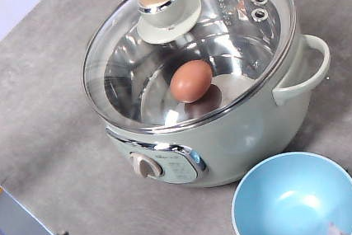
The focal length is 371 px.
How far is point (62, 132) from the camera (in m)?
0.594
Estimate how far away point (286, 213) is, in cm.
40.1
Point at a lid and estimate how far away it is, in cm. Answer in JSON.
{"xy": [247, 32], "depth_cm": 45.4}
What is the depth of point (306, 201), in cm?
39.7
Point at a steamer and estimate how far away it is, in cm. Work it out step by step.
Position in the image: (213, 130)
Edge pixels: (111, 137), (295, 12)
Size in the image = sqrt((295 - 111)**2 + (137 - 12)**2) = 222 px
Physical size ~ 22.3 cm
Distance from the camera = focal length * physical size / size in the image = 371 * 22.3 / 222 = 37.3 cm
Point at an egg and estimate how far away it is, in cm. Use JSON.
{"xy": [191, 80], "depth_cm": 43.5}
